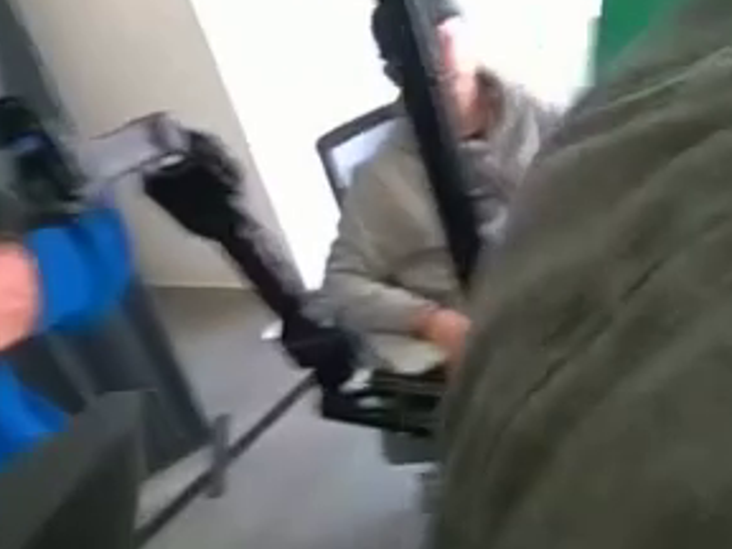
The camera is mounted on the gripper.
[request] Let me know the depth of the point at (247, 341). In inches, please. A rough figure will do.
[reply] Around 141 in
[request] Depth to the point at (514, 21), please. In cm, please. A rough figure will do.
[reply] Around 375 cm
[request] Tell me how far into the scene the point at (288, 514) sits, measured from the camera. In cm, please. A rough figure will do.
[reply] Around 239 cm
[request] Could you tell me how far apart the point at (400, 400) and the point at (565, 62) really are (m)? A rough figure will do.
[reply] Around 3.10 m
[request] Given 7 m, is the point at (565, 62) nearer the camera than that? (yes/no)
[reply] Yes
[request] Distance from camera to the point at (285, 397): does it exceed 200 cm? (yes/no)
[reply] Yes
